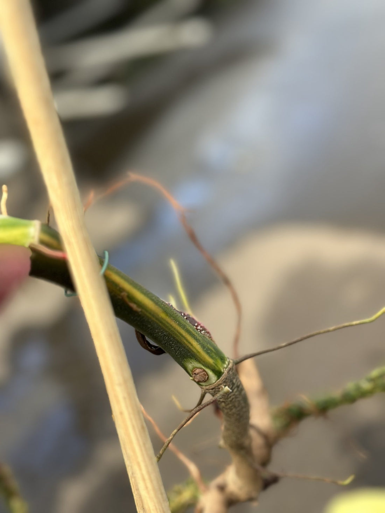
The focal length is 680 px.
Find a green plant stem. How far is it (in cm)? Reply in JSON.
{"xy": [139, 311], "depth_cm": 19.0}
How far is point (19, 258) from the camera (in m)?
0.170
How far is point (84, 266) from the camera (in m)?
0.161
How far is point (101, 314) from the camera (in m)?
0.162
